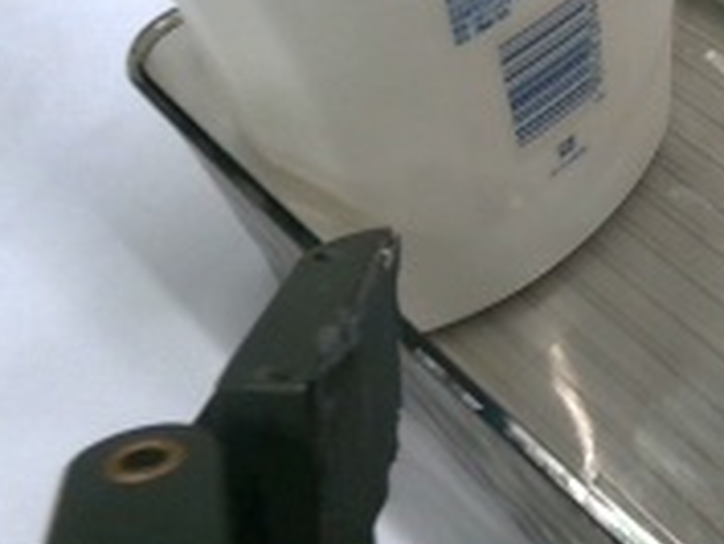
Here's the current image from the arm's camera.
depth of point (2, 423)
~23 cm
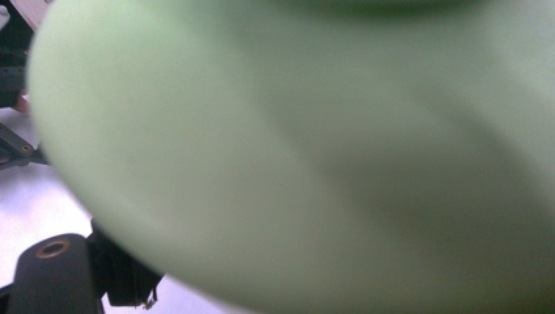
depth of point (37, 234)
~23 cm
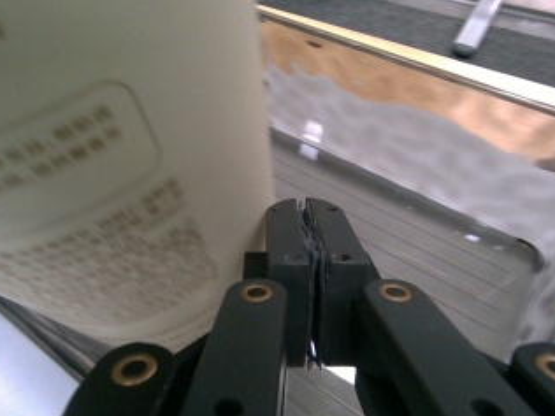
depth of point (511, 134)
~15 cm
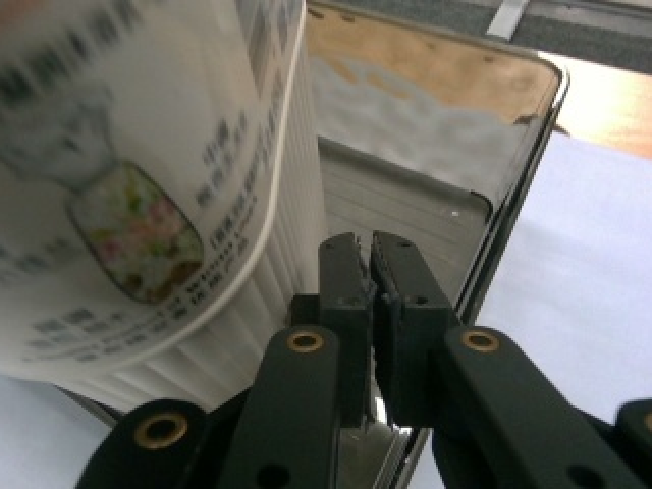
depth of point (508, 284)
~19 cm
